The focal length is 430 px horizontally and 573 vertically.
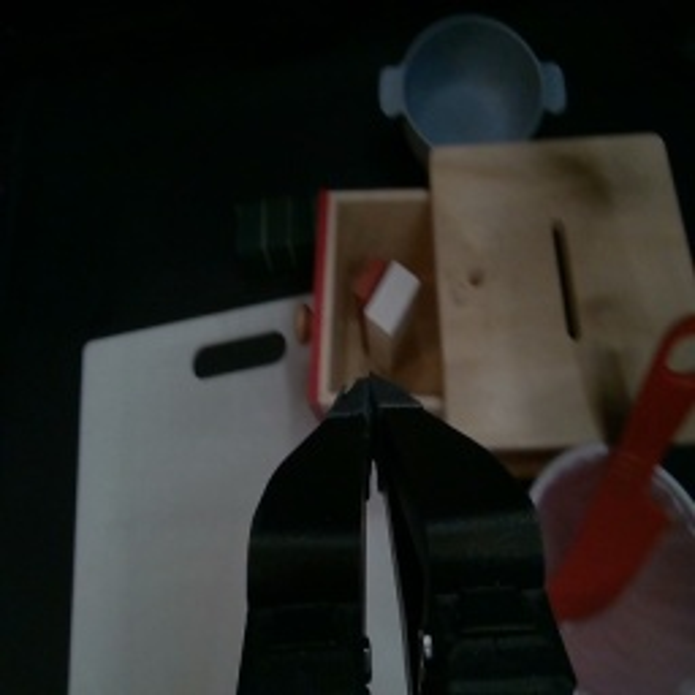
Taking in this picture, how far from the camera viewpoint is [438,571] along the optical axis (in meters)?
0.072

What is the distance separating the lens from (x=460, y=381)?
242 mm

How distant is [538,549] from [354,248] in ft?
0.918

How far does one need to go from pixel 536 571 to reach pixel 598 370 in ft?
0.659

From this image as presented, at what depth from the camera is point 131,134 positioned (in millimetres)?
440

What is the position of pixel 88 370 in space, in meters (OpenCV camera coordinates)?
(-0.230, 0.017, 0.372)

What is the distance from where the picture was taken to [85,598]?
32.3 centimetres

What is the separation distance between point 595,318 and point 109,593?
370mm

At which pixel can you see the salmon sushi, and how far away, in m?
(389, 294), 0.291 m

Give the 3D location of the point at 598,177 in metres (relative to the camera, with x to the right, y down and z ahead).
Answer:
(0.160, -0.080, 0.271)

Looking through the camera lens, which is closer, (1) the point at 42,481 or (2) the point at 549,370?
(2) the point at 549,370

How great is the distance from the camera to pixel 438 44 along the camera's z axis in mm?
393

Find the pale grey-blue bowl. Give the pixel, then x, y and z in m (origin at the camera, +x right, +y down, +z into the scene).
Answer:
(471, 77), at (0.118, -0.196, 0.413)

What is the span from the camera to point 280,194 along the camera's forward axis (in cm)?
41.0

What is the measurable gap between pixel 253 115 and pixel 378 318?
0.252 m

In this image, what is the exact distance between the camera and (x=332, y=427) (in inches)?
4.13

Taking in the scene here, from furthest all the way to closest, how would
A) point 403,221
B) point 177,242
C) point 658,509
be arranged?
point 177,242
point 403,221
point 658,509

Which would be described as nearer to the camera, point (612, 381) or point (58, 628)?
point (612, 381)

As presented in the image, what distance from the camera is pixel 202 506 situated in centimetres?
33.7
